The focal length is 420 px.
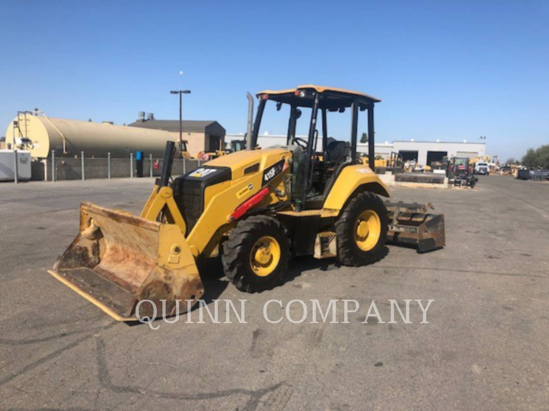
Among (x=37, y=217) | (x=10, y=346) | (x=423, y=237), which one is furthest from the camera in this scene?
(x=37, y=217)

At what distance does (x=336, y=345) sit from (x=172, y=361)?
1468mm

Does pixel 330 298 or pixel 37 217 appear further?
pixel 37 217

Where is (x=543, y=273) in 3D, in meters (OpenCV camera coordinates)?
(4.15, 1.05, 6.41)

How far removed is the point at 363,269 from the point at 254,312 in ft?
7.98

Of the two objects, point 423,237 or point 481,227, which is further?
point 481,227

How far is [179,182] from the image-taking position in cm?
526

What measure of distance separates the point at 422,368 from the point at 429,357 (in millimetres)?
241

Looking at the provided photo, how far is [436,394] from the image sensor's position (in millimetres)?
3070

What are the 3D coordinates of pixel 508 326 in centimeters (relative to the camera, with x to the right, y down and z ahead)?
(243, 126, 433)

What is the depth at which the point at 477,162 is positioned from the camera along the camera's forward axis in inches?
2562

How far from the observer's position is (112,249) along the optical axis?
17.5 feet

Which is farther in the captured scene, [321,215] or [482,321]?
[321,215]

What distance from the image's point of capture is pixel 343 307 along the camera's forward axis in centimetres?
479

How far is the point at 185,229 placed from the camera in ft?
16.6

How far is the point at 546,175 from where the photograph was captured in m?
48.0

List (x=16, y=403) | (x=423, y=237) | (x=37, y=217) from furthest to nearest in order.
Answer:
(x=37, y=217) > (x=423, y=237) > (x=16, y=403)

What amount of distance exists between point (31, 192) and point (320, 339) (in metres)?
15.3

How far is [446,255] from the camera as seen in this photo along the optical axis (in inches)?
296

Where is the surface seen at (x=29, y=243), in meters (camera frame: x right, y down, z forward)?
(-4.40, 0.68, 7.49)

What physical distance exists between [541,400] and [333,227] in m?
3.58

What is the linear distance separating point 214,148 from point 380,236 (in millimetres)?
45053

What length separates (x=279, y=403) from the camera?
2.95 m
